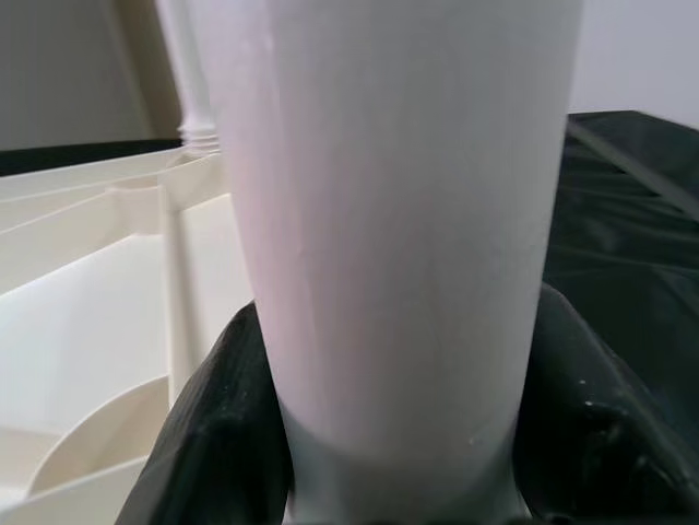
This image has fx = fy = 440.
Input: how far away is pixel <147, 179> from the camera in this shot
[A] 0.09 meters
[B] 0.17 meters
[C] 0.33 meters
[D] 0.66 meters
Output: C
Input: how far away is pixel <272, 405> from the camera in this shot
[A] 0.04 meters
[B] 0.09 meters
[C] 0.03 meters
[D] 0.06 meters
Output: D
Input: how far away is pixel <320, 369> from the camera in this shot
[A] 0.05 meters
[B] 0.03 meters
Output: A
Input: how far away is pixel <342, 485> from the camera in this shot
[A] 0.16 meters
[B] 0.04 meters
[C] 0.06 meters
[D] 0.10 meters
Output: C
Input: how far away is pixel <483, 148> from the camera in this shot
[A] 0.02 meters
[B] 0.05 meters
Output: B
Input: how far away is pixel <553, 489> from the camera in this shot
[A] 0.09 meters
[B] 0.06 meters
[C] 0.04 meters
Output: B
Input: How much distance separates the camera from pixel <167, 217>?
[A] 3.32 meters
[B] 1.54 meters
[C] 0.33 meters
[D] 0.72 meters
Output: C
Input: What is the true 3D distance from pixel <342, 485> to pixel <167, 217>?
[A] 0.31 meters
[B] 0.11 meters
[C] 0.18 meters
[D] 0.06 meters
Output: A
